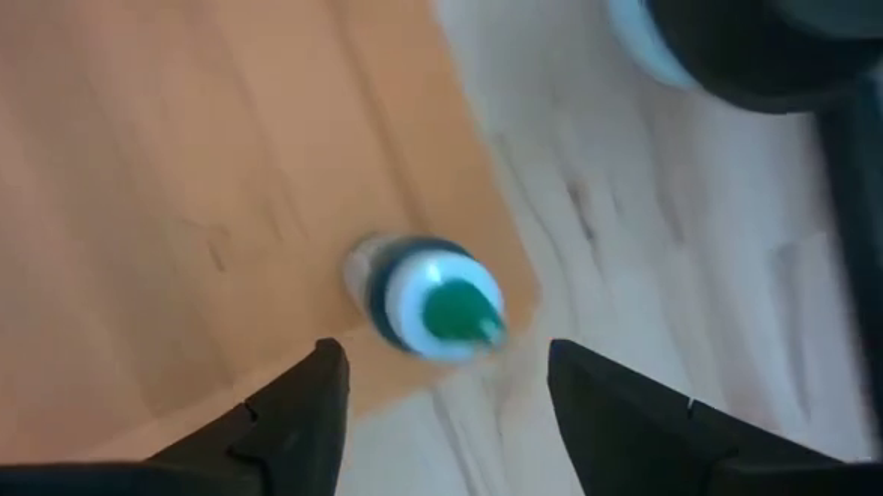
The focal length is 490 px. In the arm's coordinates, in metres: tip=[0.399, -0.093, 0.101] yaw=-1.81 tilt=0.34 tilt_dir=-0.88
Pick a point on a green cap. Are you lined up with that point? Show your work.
Green cap: at (438, 301)
Where the gripper would land: (441, 349)
Gap right in the image ≈ -0.001 m
Gap up in the image ≈ 0.011 m
Image right, in the arm's axes = (cos(yaw), sin(yaw)) = (cos(-1.81), sin(-1.81)) = (-0.237, -0.972)
Image up, in the arm's axes = (-sin(yaw), cos(yaw)) = (0.972, -0.237)
Move = gap right * image right + gap up * image up = -0.001 * (-0.237, -0.972) + 0.011 * (0.972, -0.237) = (0.011, -0.002) m
Target = tip + move = (0.399, -0.093) + (0.011, -0.002) = (0.410, -0.095) m
Length of the move = sqrt(0.011^2 + (-0.002)^2) = 0.011 m
Lined up (within 0.02 m)? 0.011 < 0.02, so yes
